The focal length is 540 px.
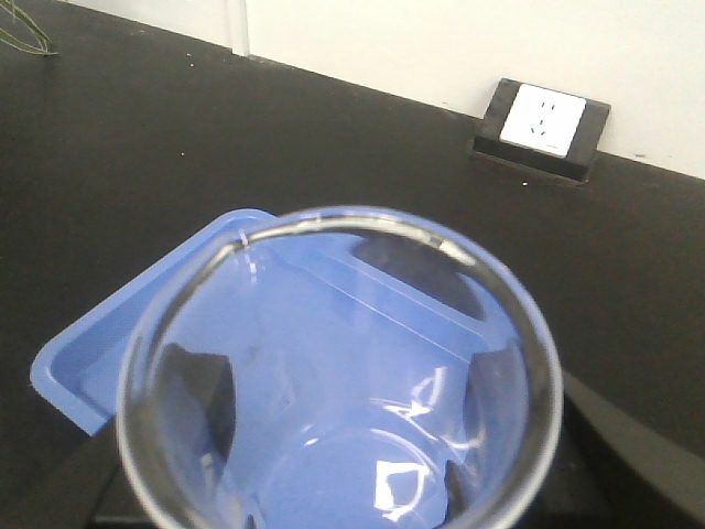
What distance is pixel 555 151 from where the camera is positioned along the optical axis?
2.271 ft

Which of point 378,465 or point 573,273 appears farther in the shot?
point 573,273

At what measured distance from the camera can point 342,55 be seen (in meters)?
0.846

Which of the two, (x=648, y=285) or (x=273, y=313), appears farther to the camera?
(x=648, y=285)

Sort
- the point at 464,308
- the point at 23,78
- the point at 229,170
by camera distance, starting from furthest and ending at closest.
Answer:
the point at 23,78 → the point at 229,170 → the point at 464,308

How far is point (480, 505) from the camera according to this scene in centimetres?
7.7

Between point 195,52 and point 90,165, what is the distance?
1.097 ft

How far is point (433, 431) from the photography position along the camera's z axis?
115 mm

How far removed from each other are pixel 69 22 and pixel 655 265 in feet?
3.293

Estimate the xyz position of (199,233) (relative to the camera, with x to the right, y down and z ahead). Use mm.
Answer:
(-153, -14, 541)

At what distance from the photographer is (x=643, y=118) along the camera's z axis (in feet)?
2.302

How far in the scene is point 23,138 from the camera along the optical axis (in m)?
0.707

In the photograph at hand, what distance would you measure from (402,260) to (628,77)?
695 mm

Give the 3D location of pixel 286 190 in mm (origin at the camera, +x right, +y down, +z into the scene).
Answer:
(-80, -69, 652)

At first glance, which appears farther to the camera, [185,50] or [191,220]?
[185,50]

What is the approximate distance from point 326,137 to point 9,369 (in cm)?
45.7

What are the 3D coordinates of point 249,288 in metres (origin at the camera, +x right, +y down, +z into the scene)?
(-0.021, 0.008, 0.112)

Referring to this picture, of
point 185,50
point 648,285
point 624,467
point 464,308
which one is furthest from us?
point 185,50

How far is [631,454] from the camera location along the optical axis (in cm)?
7.8

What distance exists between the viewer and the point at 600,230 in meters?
0.627

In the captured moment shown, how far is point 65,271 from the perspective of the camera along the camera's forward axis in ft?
1.775

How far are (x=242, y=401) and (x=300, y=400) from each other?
0.044ft

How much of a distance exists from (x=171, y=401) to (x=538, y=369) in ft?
0.203
